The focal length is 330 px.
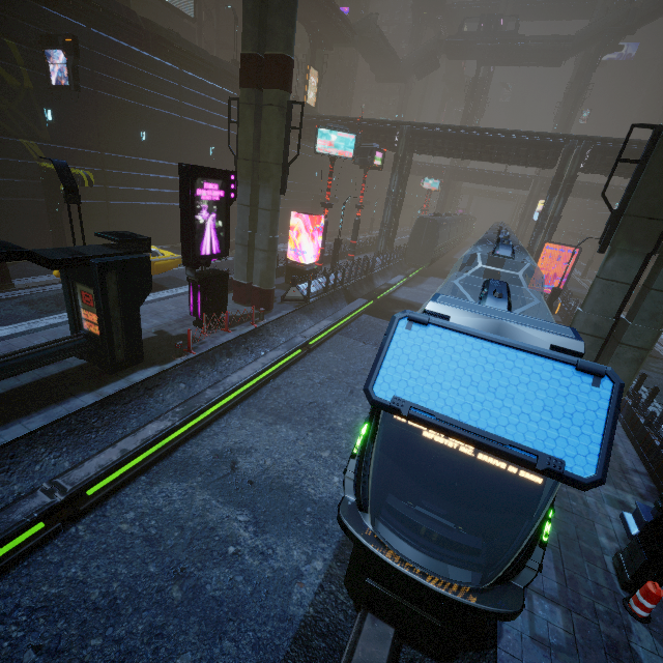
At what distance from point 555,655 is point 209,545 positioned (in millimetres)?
6312

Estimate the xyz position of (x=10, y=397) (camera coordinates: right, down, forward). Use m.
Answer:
(-8.18, 1.68, 8.46)

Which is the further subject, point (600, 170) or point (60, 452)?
point (600, 170)

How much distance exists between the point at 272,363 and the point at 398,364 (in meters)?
9.08

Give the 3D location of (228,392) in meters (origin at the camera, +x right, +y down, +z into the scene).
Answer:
(-3.31, 1.95, 10.65)

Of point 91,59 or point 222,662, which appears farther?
point 91,59

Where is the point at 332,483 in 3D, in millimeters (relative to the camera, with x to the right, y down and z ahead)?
(14, 4052, 8852)

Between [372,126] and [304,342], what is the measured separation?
83.4 ft

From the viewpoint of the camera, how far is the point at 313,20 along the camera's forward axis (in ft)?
126

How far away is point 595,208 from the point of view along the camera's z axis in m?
67.2

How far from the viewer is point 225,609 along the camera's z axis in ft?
19.6

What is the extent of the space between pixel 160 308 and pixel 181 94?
18.2 metres

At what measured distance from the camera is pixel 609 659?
5.21 m

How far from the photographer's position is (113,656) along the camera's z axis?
17.0 ft

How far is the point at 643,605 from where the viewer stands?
575cm

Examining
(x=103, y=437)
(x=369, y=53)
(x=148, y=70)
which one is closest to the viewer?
(x=103, y=437)

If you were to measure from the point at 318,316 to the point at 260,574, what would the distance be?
1358 cm

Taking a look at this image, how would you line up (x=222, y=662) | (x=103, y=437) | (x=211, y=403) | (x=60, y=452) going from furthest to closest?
1. (x=211, y=403)
2. (x=103, y=437)
3. (x=60, y=452)
4. (x=222, y=662)

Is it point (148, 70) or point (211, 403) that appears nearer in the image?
point (211, 403)

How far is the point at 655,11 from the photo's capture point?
145 ft

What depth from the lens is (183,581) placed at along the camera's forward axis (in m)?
6.26

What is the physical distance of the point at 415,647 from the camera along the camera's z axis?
5.77 meters

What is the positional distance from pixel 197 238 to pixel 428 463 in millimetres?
10612
